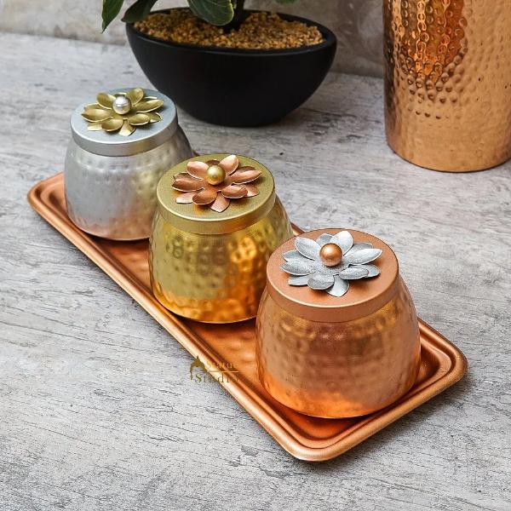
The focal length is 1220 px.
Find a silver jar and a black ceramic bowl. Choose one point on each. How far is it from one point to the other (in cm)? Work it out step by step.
Silver jar: pixel (120, 171), depth ≈ 84.1 cm
Black ceramic bowl: pixel (235, 76), depth ≈ 96.8 cm
Difference in the image plane ≈ 11.4 cm
Depth difference = 96.8 - 84.1 = 12.7 cm
Straight-line distance = sqrt(difference in the image plane^2 + depth difference^2) = sqrt(11.4^2 + 12.7^2) = 17.1 cm
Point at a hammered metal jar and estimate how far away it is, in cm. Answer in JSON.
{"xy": [336, 330], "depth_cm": 69.2}
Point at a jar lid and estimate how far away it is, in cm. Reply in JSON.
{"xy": [321, 299], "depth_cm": 69.2}
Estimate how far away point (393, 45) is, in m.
0.94
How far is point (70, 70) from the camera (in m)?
1.14
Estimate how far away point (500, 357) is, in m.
0.78
